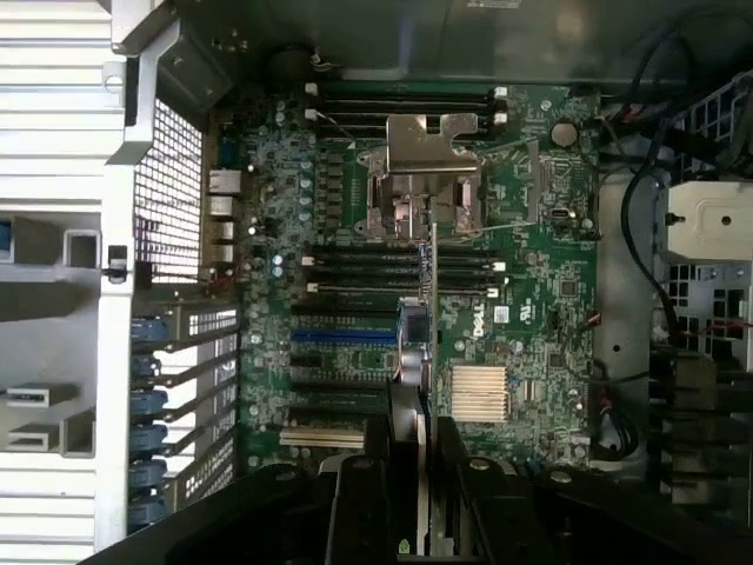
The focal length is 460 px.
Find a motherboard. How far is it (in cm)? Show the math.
Location: (359, 287)
Edges: (235, 276), (594, 276)
Size in pixels = 594 − 235 = 359 px
Real size ≈ 28.6 cm
Distance = focal length × real size ÷ size in pixels = 460 × 28.6 ÷ 359 = 36.6 cm
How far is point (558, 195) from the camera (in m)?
0.365
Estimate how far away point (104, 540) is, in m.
0.227
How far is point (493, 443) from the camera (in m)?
0.367
